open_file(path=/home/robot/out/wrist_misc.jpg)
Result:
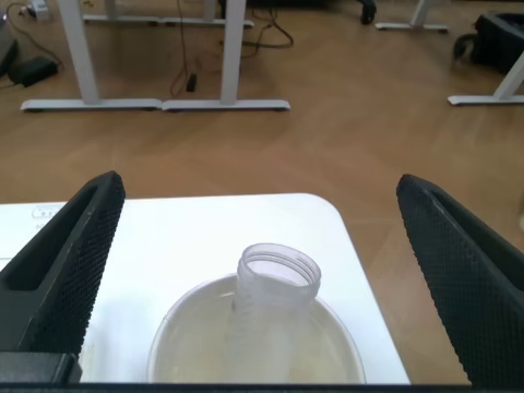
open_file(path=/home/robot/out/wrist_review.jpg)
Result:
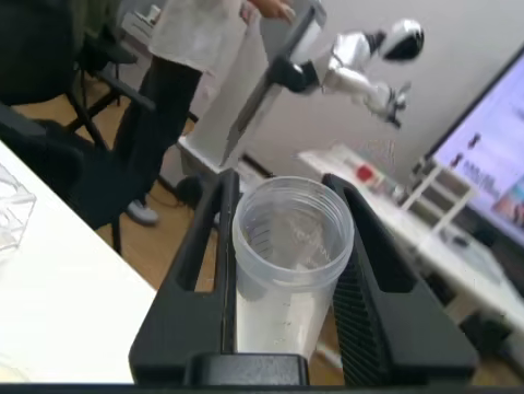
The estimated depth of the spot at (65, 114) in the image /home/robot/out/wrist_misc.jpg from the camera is 5 ft.
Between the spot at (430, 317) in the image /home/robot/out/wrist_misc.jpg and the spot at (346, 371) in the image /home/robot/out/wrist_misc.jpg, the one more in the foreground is the spot at (346, 371) in the image /home/robot/out/wrist_misc.jpg.
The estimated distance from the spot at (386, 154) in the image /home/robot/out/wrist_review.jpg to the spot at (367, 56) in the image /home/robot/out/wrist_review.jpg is 4 ft.
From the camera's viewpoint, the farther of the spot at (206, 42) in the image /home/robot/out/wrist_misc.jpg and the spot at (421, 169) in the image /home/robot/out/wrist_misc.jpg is the spot at (206, 42) in the image /home/robot/out/wrist_misc.jpg.
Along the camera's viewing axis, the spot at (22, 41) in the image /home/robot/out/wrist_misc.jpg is 6 ft out.
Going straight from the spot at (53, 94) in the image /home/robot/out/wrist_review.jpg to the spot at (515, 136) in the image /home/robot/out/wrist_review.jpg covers 9 ft.
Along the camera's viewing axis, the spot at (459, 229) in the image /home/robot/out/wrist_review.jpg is 9 ft out.
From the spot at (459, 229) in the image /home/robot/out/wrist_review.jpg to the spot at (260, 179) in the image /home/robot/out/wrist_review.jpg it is 5 ft.
